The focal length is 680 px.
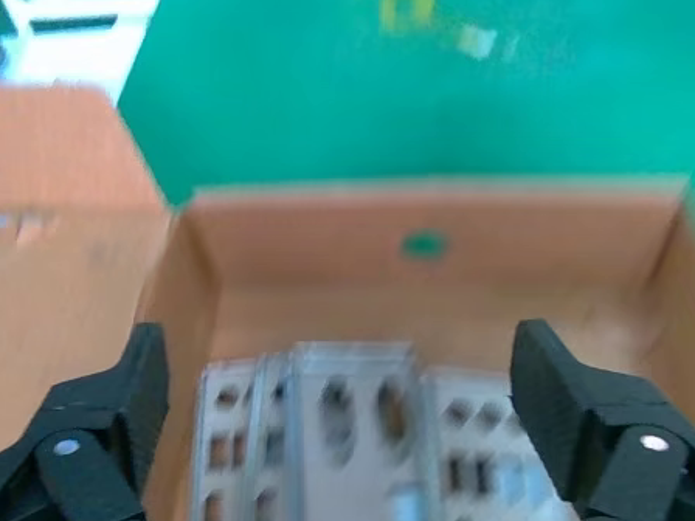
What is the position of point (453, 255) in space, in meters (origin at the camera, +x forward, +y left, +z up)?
(0.272, -0.041, 0.002)

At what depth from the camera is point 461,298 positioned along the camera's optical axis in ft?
0.923

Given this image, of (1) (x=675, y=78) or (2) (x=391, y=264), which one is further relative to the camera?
(1) (x=675, y=78)

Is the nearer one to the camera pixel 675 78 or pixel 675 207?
pixel 675 207

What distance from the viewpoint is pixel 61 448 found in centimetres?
10.5

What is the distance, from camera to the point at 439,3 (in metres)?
0.421

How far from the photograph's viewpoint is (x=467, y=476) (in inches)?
8.69

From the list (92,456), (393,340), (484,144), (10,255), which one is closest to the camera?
(92,456)

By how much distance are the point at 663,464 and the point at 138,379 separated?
0.307ft

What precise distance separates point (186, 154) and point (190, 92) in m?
0.052

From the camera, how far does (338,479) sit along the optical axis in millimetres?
217

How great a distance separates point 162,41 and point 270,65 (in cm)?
8.0

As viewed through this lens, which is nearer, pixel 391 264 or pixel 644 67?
pixel 391 264

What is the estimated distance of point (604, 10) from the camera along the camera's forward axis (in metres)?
0.402

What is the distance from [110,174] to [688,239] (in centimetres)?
20.5

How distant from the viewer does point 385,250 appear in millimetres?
272

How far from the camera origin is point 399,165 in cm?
33.8

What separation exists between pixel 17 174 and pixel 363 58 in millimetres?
214

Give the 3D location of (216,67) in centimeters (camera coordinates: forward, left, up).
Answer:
(40.1, 7.8, 11.3)

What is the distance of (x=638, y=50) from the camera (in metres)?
0.378

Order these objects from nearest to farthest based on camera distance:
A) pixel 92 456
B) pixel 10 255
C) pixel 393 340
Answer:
pixel 92 456 → pixel 10 255 → pixel 393 340

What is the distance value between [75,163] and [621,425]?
0.206 meters

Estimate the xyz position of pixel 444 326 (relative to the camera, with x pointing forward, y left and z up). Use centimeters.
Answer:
(27.5, -3.8, -2.7)
